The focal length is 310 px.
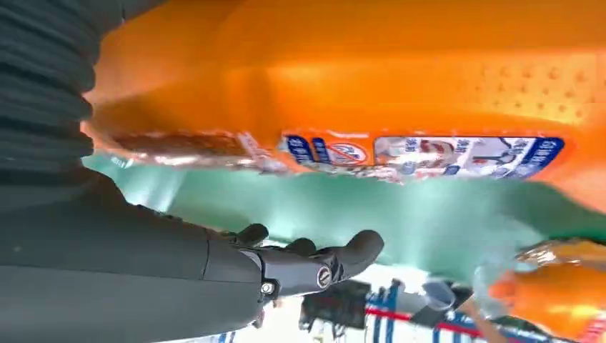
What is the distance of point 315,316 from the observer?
2.019m
